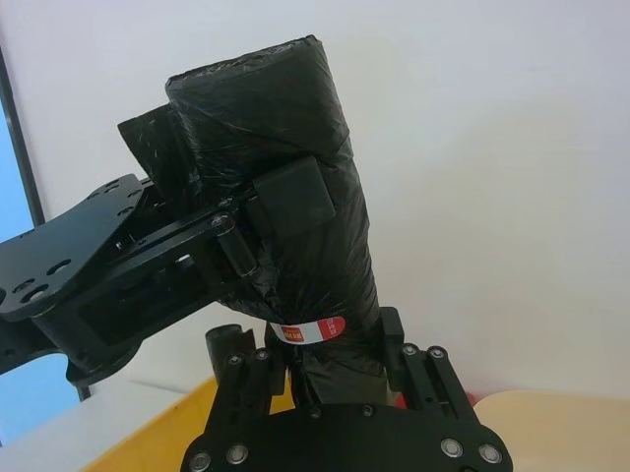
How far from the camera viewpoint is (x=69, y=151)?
68.0 centimetres

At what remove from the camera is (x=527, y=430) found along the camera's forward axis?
0.39 meters

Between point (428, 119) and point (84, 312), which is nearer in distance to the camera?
point (84, 312)

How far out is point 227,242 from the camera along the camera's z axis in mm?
97

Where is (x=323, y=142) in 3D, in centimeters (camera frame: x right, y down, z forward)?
(0.2, -2.9, 12.0)

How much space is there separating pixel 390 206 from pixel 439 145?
8.2 cm

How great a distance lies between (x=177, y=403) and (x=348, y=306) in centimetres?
42.4

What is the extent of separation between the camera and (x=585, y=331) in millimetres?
357

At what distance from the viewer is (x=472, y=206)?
1.254ft

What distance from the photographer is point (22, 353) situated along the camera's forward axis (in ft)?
0.36

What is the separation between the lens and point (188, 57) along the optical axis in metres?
0.51

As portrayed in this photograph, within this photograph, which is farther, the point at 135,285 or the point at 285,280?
the point at 285,280

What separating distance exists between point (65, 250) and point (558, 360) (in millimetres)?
423

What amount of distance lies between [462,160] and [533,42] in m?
0.11

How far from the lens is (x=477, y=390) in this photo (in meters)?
0.43

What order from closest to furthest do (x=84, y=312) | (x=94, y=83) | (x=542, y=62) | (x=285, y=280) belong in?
1. (x=84, y=312)
2. (x=285, y=280)
3. (x=542, y=62)
4. (x=94, y=83)

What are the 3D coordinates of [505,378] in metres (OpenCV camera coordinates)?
(0.199, 0.150, 0.406)
